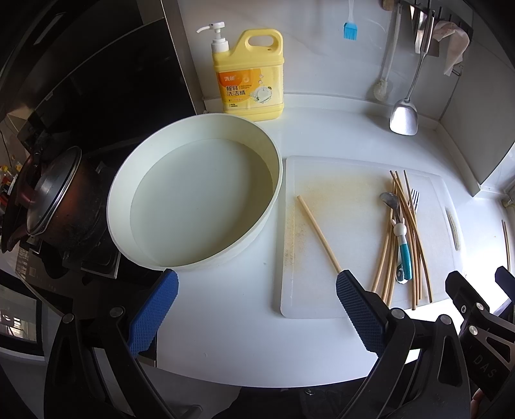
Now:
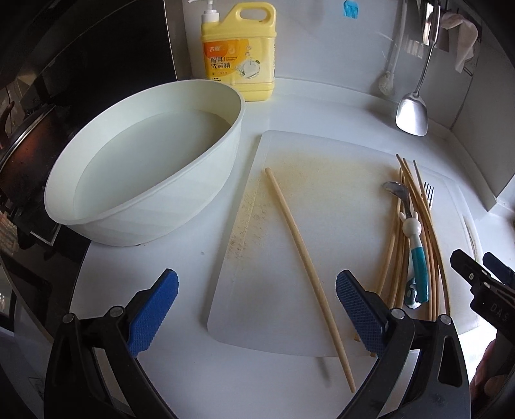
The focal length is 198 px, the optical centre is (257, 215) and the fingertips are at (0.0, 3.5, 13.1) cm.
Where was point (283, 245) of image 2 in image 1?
[318, 251]
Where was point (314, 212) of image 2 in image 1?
[334, 225]
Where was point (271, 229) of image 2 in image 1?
[309, 242]
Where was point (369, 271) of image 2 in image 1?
[371, 262]
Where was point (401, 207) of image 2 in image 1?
[393, 215]
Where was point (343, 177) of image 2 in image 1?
[351, 194]
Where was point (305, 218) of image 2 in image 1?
[329, 231]
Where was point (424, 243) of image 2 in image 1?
[409, 240]
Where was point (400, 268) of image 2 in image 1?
[392, 258]
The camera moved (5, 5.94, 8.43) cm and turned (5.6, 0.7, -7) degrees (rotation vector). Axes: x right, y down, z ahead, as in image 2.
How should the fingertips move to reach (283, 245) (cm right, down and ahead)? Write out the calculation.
Same point in image 1: (318, 251)
Lens distortion: too large to triangulate
Estimated depth ~ 17.3 cm
Right of the camera = (x - centre x) * depth / focal length = (283 - 257) * 17.3 / 198 = 2.3 cm
Down from the camera = (y - centre y) * depth / focal length = (245 - 215) * 17.3 / 198 = 2.6 cm
From the fingertips = (right, down, depth) - fingertips = (2.3, 2.6, 17.3) - (0.0, 3.5, 13.1) = (2.3, -0.9, 4.2) cm
Between the fingers? no
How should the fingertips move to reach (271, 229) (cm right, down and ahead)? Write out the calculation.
Same point in image 1: (309, 242)
Lens distortion: small
Without the rotation = (309, 242) rotated by (-5.6, -0.7, 7) degrees = (303, 268)
Disparity in y = 268 - 229 = 39 px
Pixels from centre = 268 - 215 = 53 px
Depth = (focal length * move down - pixels from centre * move ahead) / disparity = (198 * 5.94 - 53 * 8.43) / 39 = (1176.12 - 446.79) / 39 = 729.33 / 39 = 18.7 cm
Right of the camera = (x - centre x) * depth / focal length = (271 - 257) * 18.7 / 198 = 1.3 cm
Down from the camera = (y - centre y) * depth / focal length = (229 - 215) * 18.7 / 198 = 1.3 cm
From the fingertips = (right, down, depth) - fingertips = (1.3, 1.3, 18.7) - (0.0, 3.5, 13.1) = (1.3, -2.2, 5.6) cm
Between the fingers? no
